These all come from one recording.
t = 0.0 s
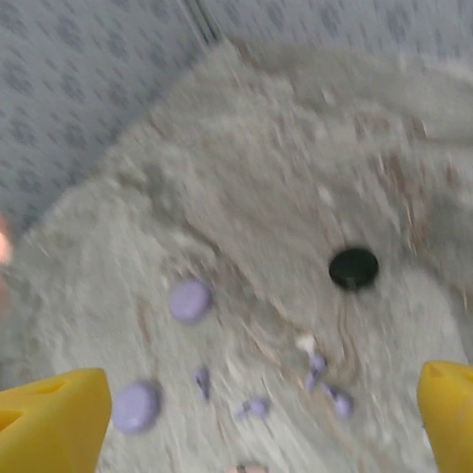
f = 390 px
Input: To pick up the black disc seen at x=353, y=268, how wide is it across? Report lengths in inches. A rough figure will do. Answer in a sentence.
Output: The width of the black disc seen at x=353, y=268 is 2 inches.
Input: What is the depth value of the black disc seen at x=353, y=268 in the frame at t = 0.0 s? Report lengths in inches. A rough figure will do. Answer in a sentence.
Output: The black disc seen at x=353, y=268 in the frame at t = 0.0 s appears at a camera distance of 15 inches.
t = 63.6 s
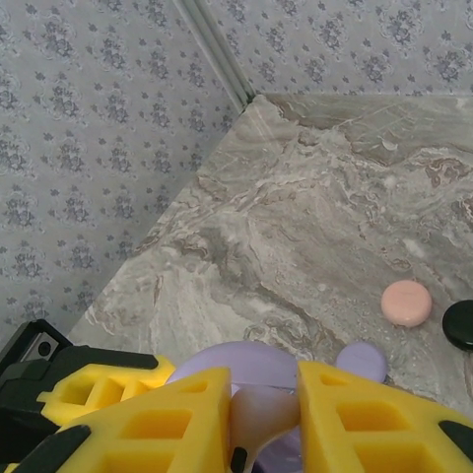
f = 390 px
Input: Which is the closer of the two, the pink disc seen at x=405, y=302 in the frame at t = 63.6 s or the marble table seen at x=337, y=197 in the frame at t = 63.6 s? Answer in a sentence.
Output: Of the pink disc seen at x=405, y=302 in the frame at t = 63.6 s and the marble table seen at x=337, y=197 in the frame at t = 63.6 s, the one in front from the camera's view is the pink disc.
